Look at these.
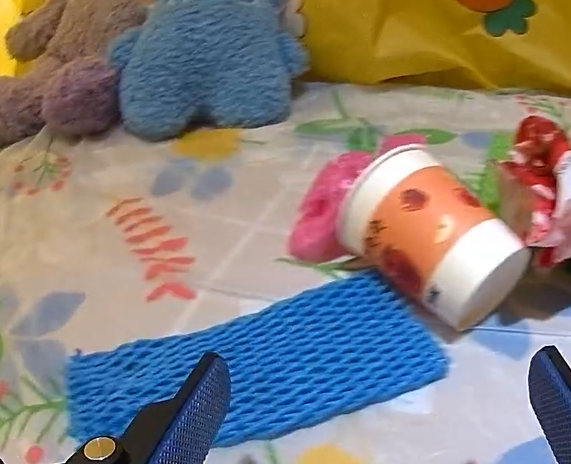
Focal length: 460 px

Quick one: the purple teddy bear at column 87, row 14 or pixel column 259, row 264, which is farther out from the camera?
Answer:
Probably the purple teddy bear at column 87, row 14.
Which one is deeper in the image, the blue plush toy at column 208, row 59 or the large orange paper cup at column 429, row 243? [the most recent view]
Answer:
The blue plush toy is further away.
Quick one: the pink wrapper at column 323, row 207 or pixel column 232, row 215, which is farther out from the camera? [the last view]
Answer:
Pixel column 232, row 215 is more distant.
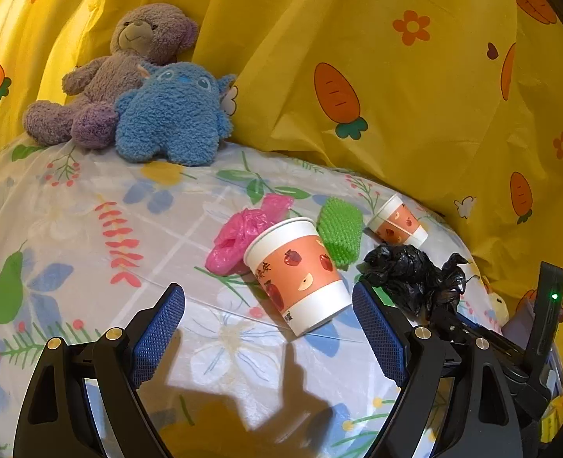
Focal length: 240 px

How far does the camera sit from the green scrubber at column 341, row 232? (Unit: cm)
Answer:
About 26.9cm.
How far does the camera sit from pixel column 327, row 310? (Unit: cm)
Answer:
Roughly 16.0cm.
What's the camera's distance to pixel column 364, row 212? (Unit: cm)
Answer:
Somewhere near 38.9cm.
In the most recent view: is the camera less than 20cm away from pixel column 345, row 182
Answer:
nope
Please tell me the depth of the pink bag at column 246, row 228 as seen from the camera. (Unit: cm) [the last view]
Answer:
Roughly 19.6cm.
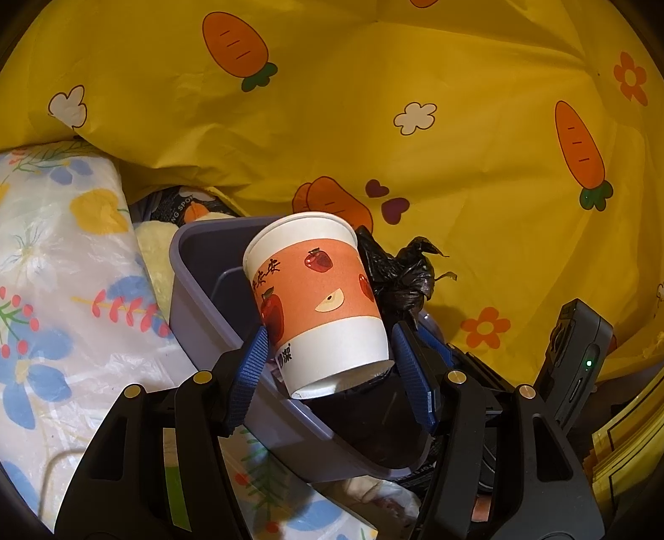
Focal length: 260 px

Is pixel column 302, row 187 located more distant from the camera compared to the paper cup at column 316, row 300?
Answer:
yep
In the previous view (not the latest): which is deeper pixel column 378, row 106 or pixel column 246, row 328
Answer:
Pixel column 378, row 106.
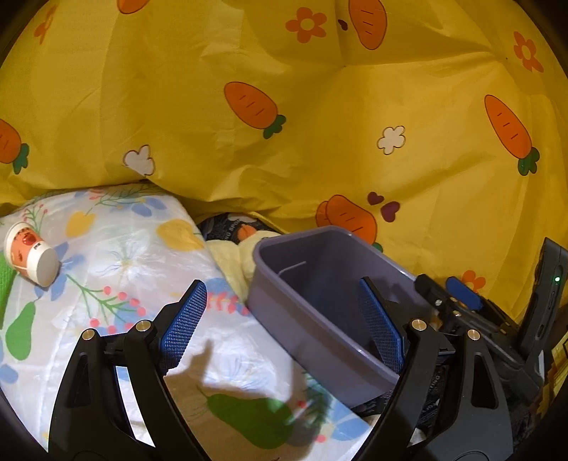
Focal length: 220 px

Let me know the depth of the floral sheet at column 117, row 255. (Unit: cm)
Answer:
Roughly 22.5cm from the viewpoint.
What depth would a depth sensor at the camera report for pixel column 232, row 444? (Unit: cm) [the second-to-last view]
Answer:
Looks like 14.4cm.
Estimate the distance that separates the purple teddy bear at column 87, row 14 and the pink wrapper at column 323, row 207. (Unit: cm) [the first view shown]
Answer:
It comes to 43.2cm.
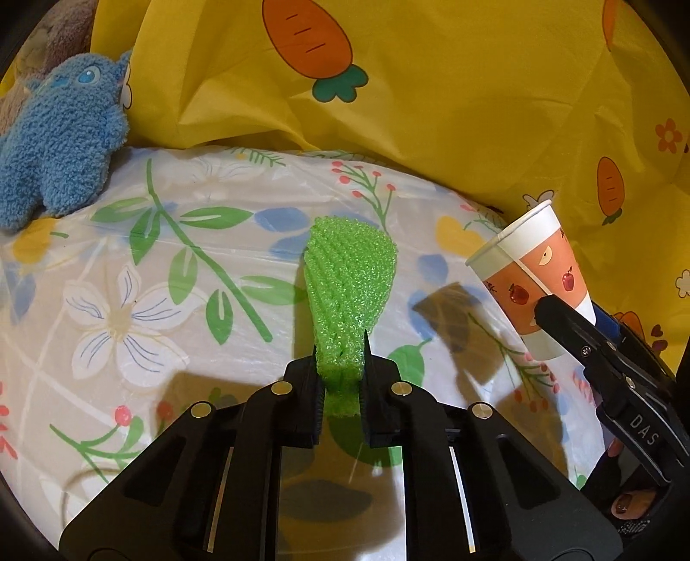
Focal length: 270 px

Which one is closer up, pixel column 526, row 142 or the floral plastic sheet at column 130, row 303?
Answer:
The floral plastic sheet at column 130, row 303 is nearer the lens.
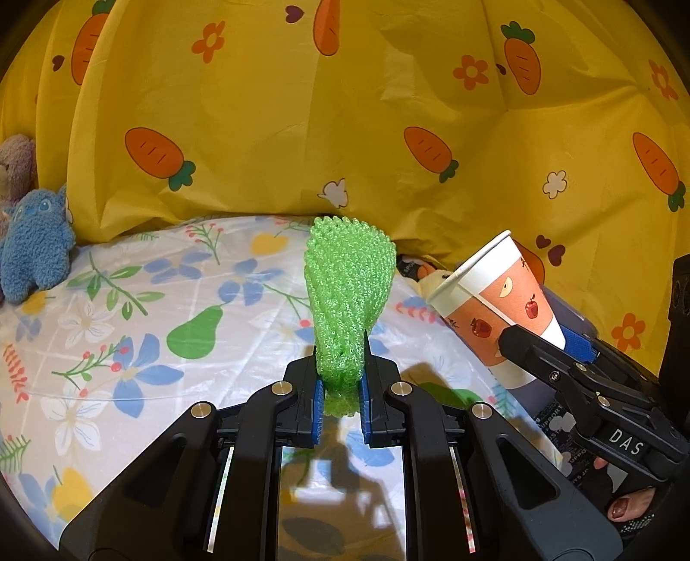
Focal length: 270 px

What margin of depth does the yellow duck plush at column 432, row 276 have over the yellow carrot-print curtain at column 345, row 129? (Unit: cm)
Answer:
The yellow duck plush at column 432, row 276 is farther by 11.9cm.
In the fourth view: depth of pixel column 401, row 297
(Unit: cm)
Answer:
32.1cm, roughly.
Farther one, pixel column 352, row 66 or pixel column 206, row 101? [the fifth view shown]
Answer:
That would be pixel column 352, row 66.
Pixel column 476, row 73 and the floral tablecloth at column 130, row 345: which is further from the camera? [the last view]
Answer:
The farther one is pixel column 476, row 73.
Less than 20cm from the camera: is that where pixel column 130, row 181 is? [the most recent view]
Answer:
nope
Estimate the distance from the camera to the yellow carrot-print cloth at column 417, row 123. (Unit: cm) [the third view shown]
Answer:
Roughly 31.6cm.
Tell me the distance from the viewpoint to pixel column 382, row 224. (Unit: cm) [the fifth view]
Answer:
Roughly 25.1cm.
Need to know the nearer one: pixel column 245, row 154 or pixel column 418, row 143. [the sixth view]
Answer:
Looks like pixel column 245, row 154.
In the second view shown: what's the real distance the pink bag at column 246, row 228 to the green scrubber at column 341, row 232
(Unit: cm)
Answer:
That's roughly 12.2cm.
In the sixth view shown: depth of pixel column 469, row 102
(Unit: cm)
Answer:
Approximately 44.0cm.
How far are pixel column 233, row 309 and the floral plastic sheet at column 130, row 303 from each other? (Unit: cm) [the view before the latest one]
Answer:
I get 7.1cm.
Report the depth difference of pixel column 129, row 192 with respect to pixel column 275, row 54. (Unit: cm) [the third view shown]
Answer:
Around 4.8cm deeper.
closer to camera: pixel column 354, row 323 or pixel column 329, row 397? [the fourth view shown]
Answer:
Looks like pixel column 329, row 397.
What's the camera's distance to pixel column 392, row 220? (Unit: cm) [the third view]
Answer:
Close to 40.8cm.
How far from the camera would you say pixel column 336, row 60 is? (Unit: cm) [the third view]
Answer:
Approximately 33.5cm.
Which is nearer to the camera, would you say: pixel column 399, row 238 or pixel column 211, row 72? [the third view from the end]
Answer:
Pixel column 211, row 72 is closer to the camera.
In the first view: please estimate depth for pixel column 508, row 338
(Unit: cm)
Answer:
That's 20.4cm.
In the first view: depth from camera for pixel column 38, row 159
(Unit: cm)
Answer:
38.1cm, roughly.
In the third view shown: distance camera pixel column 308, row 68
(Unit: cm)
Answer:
33.9cm.
